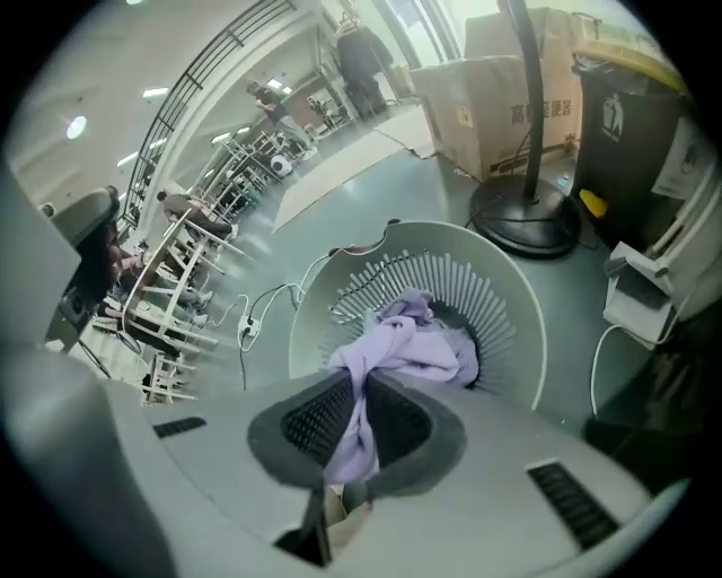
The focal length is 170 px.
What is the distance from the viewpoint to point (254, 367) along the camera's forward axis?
2.339 feet

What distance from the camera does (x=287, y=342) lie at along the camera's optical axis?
684mm

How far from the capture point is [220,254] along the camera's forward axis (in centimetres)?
247.9

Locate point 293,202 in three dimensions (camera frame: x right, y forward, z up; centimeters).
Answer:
(-65.5, 152.8, 81.0)

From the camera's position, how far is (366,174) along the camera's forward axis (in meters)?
1.062

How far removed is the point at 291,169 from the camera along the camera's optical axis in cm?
267.5

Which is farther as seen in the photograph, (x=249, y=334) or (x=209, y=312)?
(x=209, y=312)

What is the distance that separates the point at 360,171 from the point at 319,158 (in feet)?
4.743

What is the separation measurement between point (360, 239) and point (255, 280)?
0.870 meters

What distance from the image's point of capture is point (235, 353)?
2.785ft

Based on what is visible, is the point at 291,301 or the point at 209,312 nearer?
the point at 291,301

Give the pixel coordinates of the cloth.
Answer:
[396,344]

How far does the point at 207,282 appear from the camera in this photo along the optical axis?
220.7 cm

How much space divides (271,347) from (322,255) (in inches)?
20.11

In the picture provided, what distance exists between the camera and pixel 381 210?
2.575 ft

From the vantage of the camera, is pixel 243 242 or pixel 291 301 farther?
pixel 243 242

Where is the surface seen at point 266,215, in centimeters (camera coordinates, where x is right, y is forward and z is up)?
(-117.1, 189.5, 87.1)

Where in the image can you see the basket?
(514, 288)

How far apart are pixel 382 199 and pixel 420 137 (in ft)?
2.380
